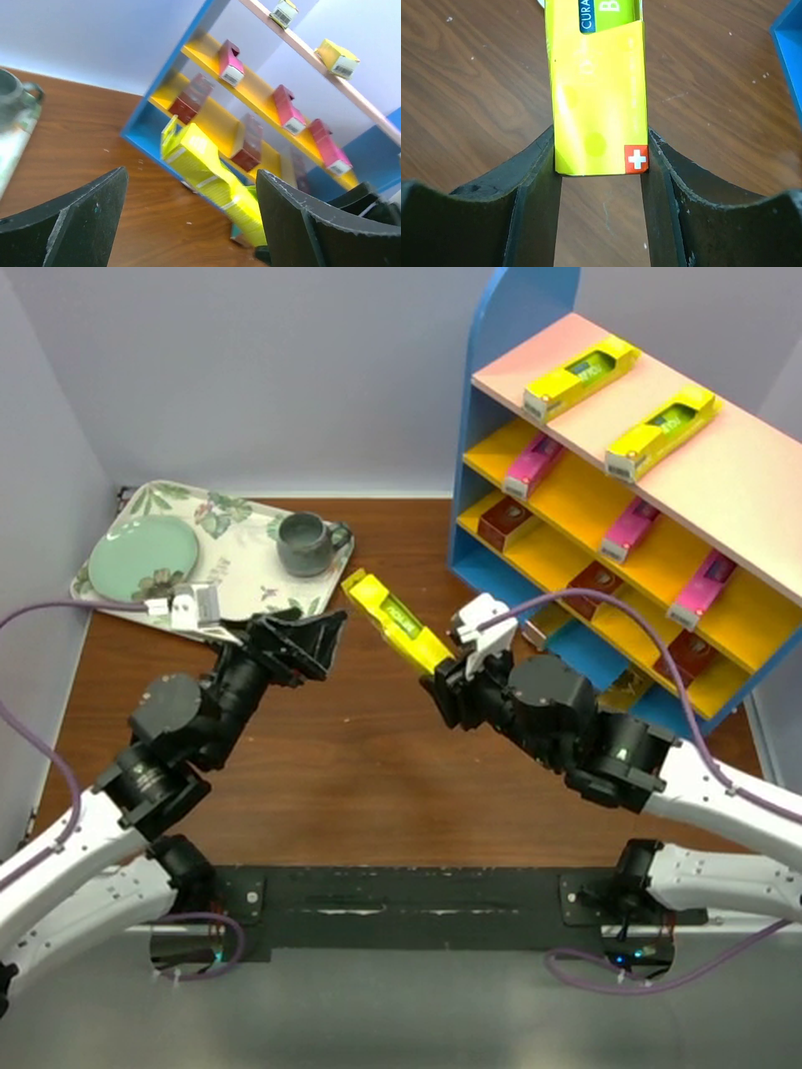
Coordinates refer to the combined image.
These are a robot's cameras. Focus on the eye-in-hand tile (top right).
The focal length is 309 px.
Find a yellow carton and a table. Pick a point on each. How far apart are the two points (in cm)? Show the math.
Yellow carton: pixel (597, 81), depth ≈ 12.5 cm
Table: pixel (441, 58), depth ≈ 46.0 cm
Difference across the image ≈ 24.6 cm
Depth difference = 46.0 - 12.5 = 33.5 cm
Total distance = √(difference across the image² + depth difference²) = √(24.6² + 33.5²) = 41.6 cm
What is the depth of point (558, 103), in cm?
12.4
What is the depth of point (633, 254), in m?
0.35
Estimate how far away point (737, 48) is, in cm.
46.5
